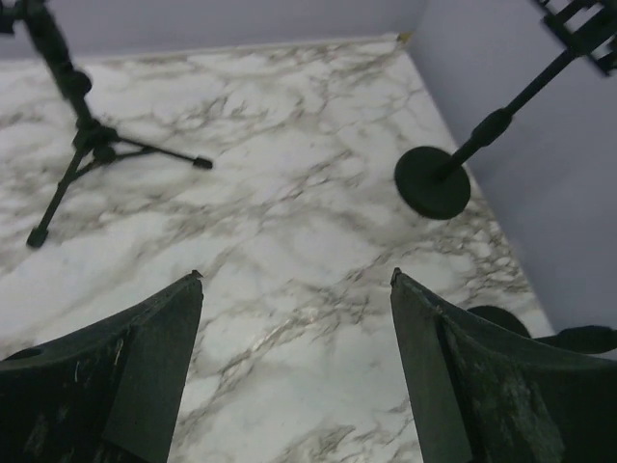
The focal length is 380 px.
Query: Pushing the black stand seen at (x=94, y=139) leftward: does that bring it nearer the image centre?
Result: No.
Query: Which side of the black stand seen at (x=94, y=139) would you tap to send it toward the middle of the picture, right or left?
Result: Left.
